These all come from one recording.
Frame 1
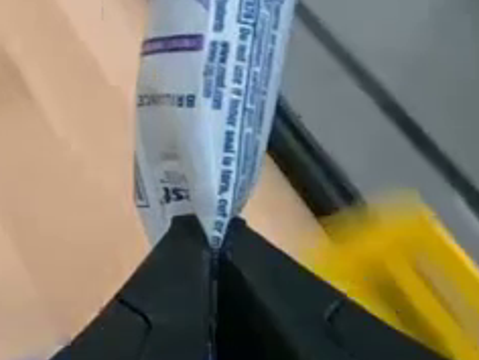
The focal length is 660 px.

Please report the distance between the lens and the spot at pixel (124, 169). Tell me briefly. Its depth is about 35.0 cm.
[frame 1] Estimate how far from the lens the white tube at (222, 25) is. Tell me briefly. 10.2 cm, roughly.
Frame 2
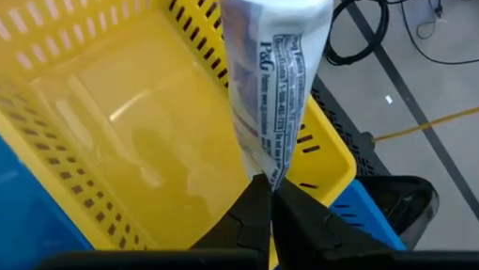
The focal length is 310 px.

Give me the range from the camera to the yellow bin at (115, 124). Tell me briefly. I'd estimate 16.6 cm.
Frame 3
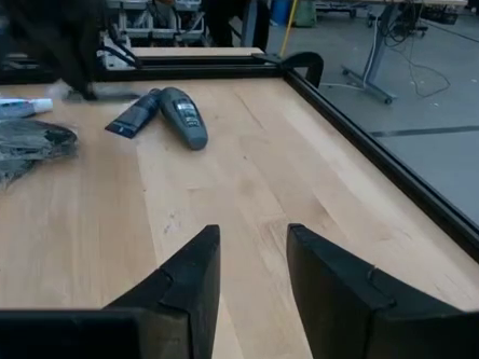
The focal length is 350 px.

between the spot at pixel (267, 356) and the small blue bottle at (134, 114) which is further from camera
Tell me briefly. The small blue bottle at (134, 114) is further.
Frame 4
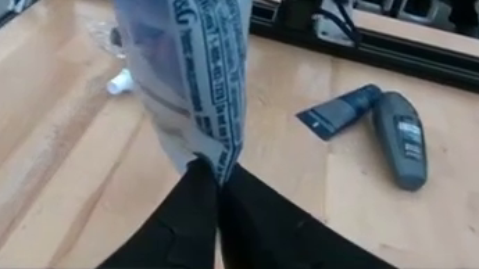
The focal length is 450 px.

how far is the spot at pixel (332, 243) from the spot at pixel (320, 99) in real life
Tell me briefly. It's about 49.5 cm.
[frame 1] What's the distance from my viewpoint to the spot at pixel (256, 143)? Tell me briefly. It's 10.6 cm away.
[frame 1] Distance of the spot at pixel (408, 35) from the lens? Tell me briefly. Depth: 205.5 cm.
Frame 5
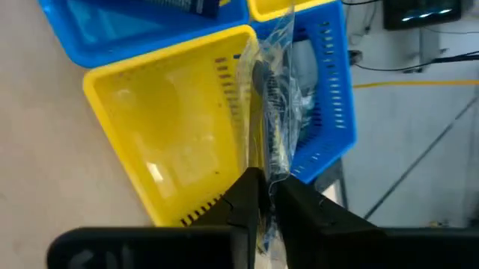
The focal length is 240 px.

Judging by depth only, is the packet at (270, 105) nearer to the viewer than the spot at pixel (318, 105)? yep
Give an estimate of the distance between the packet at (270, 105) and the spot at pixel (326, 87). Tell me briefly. It comes to 19.6 cm.
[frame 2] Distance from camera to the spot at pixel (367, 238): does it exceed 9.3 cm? nope
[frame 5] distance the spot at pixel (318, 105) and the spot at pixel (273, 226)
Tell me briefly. I get 22.0 cm.
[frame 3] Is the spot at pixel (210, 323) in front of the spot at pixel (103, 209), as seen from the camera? yep
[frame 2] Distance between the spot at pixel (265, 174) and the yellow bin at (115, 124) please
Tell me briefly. Roughly 10.2 cm in a straight line.
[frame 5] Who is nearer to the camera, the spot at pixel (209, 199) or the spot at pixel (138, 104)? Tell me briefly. The spot at pixel (138, 104) is nearer.
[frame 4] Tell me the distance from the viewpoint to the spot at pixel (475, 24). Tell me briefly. Depth: 252.2 cm.
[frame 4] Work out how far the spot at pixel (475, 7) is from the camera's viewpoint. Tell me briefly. 252.2 cm, roughly.
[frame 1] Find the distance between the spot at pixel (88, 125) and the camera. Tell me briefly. Depth: 36.0 cm.
